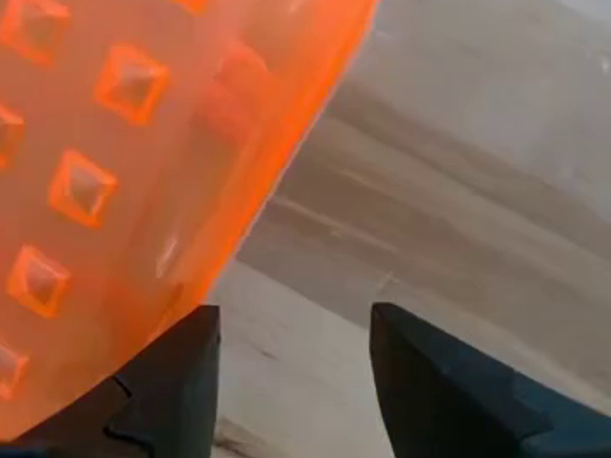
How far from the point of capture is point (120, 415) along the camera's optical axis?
6.1 centimetres

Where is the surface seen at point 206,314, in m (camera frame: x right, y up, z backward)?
(-0.018, -0.015, -0.097)

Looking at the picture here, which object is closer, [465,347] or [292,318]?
[465,347]

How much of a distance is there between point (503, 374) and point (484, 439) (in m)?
0.013

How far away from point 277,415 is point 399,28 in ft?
0.347

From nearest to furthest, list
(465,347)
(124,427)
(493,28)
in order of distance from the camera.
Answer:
1. (124,427)
2. (465,347)
3. (493,28)

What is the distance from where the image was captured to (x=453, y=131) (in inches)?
5.30

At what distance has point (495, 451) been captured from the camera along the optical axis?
0.214 ft

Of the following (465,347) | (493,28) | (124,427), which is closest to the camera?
(124,427)

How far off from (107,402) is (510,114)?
0.358 feet

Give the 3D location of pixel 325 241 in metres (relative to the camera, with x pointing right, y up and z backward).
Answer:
(0.005, -0.003, -0.143)

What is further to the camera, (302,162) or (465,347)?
(302,162)

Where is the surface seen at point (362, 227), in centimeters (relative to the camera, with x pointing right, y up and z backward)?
(1.4, 0.0, -14.1)

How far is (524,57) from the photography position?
0.426 ft

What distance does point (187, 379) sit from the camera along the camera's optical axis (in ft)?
0.234

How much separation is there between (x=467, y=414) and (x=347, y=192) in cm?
7.6

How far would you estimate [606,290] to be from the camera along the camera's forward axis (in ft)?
0.462

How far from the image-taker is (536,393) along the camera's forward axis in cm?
7.2

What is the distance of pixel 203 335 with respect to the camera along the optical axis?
8.7cm

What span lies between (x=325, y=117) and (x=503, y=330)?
2.74 inches

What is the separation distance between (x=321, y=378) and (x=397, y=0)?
0.096 m

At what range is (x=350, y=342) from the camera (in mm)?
149
